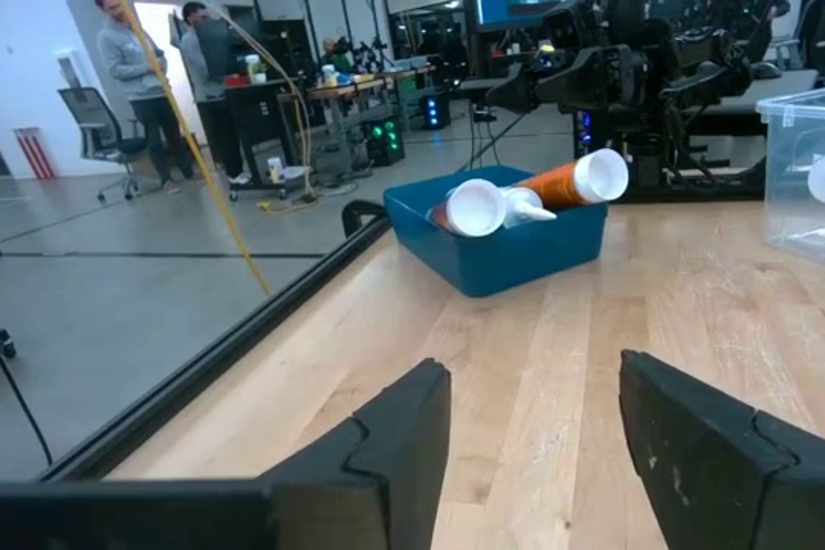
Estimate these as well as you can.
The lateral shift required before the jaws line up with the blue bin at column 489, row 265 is eight millimetres left.
